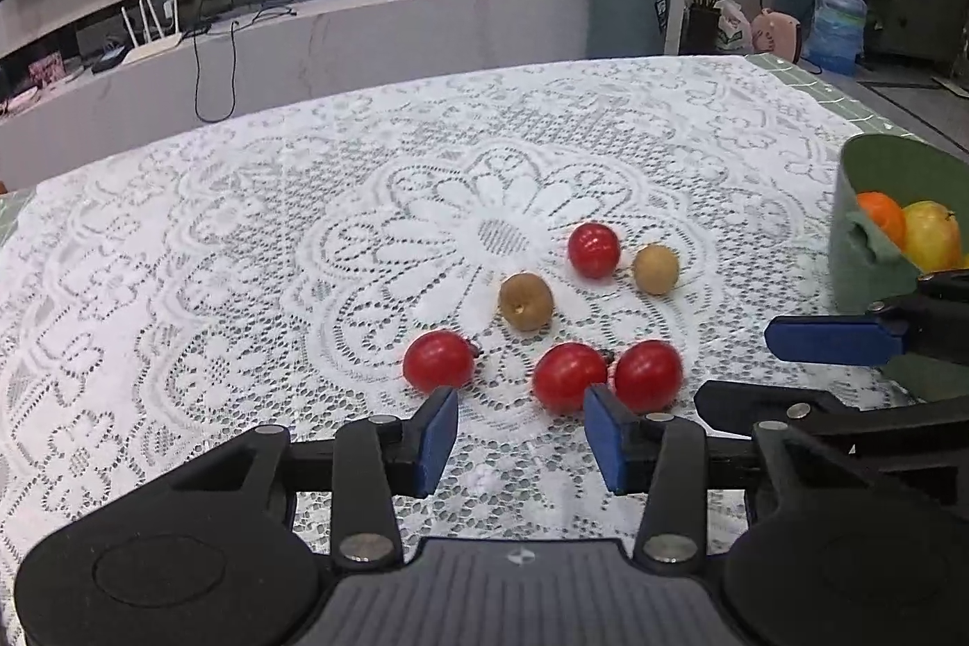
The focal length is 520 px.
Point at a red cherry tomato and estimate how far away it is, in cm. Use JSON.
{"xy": [592, 246], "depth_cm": 27.2}
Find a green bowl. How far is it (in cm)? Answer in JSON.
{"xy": [901, 168], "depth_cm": 27.7}
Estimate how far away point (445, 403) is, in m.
0.131
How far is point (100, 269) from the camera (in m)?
0.285
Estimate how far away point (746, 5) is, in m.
2.016
